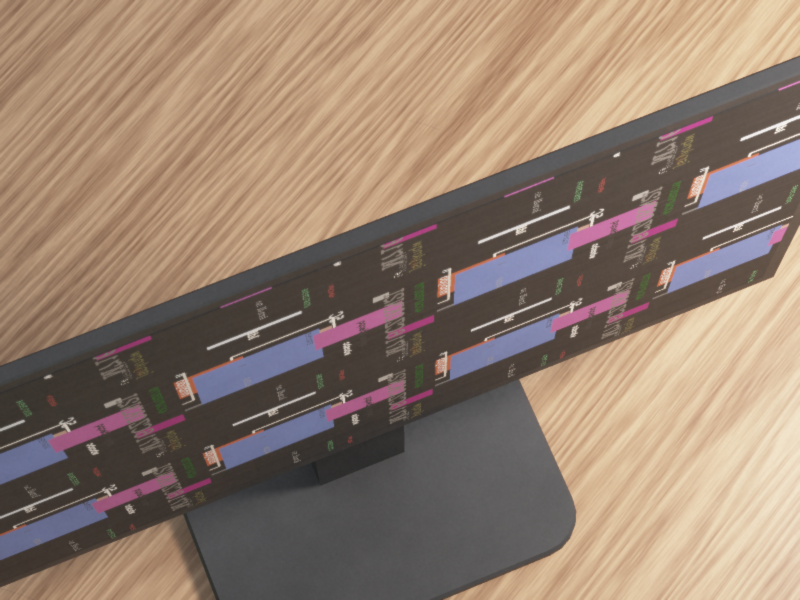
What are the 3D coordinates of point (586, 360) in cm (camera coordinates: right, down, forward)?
(11.5, 3.7, 125.1)

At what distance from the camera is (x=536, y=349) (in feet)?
3.570

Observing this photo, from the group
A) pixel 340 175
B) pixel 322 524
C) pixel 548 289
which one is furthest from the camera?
pixel 340 175

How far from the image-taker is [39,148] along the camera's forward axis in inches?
51.17

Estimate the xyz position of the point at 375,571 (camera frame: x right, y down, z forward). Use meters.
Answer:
(-0.015, 0.161, 1.201)

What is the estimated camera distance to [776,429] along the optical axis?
1.236 meters

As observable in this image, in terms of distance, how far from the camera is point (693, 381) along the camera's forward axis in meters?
1.247

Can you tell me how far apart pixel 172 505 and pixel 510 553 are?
0.226 metres

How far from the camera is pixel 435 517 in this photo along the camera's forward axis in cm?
121.1

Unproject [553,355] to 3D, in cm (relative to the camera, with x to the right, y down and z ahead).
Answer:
(8.5, 3.1, 111.4)

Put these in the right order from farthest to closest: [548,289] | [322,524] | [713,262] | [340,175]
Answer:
[340,175]
[322,524]
[713,262]
[548,289]

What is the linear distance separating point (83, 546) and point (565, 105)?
1.435 ft

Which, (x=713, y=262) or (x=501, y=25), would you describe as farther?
(x=501, y=25)

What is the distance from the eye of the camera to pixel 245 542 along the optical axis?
3.959ft

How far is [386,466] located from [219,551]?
11.2cm

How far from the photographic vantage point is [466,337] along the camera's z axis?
39.89 inches

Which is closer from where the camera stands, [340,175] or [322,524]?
[322,524]

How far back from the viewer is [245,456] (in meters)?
1.052

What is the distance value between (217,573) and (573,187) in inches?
17.10

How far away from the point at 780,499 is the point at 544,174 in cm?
45.3

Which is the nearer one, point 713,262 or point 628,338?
point 713,262

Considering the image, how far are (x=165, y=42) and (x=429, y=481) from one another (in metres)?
0.343

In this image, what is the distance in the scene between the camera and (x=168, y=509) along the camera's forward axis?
42.82 inches
